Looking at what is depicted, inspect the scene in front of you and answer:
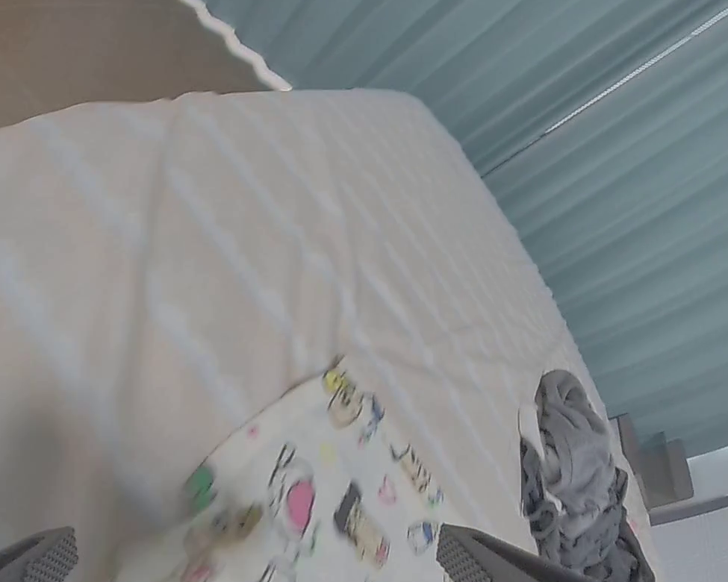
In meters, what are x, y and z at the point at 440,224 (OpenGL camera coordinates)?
(0.127, 0.109, -0.655)

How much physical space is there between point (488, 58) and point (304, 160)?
1.179m

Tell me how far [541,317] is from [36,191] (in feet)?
3.386

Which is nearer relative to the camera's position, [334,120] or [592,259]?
[334,120]

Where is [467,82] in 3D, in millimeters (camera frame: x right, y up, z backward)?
(385, 723, -1313)

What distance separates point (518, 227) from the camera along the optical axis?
1.474 metres

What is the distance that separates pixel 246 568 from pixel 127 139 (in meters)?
0.289

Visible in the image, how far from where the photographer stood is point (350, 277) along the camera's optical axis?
36.1 centimetres

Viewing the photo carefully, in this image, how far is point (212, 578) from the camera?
0.130 m

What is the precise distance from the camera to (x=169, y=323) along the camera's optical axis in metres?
0.199

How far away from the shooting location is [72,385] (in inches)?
5.44

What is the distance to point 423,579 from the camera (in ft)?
0.841

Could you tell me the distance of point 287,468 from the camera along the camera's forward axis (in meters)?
0.206

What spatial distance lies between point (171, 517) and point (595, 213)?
1575 millimetres

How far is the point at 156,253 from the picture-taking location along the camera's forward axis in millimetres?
213

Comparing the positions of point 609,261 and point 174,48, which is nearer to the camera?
point 174,48

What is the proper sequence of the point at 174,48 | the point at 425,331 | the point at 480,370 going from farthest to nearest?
1. the point at 174,48
2. the point at 480,370
3. the point at 425,331

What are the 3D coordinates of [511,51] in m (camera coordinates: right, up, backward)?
(0.530, 0.801, -1.222)

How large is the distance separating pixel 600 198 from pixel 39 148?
156.8 cm

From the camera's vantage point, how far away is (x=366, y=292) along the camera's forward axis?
375mm

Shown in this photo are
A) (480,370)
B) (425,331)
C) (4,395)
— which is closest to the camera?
(4,395)

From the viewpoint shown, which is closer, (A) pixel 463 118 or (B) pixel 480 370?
(B) pixel 480 370

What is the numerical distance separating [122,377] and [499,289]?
2.340 ft
